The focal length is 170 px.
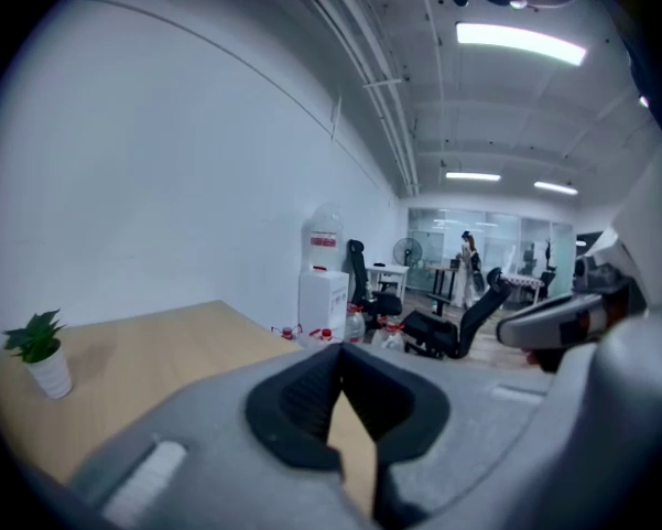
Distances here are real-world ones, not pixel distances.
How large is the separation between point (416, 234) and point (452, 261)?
148.0 cm

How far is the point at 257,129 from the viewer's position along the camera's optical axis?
78.5 centimetres

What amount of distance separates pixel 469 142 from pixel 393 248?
11.108ft

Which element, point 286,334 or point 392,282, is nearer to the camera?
point 286,334

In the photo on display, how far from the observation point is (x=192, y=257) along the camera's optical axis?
2.091 feet

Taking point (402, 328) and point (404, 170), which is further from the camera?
point (404, 170)

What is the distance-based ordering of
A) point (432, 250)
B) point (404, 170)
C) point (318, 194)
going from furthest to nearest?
point (432, 250) → point (404, 170) → point (318, 194)

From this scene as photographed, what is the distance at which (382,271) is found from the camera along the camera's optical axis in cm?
250.7

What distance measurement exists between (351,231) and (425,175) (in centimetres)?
397.5

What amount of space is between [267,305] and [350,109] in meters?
2.465

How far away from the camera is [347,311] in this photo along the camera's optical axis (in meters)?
1.544

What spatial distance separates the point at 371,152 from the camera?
241.5 cm

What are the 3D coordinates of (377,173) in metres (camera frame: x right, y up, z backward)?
(0.824, 1.646, -2.708)

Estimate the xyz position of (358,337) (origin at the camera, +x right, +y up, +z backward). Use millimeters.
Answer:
(257, -687, -1488)

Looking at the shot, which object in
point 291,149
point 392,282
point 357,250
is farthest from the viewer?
point 392,282

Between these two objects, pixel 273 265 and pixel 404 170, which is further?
pixel 404 170

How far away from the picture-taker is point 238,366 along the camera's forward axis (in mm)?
359

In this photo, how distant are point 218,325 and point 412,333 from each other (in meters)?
1.283

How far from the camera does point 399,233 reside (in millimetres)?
4720

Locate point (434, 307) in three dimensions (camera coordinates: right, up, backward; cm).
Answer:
(211.5, -89.0, -303.5)

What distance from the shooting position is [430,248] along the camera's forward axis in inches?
172.48

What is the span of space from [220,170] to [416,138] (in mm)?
4350

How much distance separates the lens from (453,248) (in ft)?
13.173
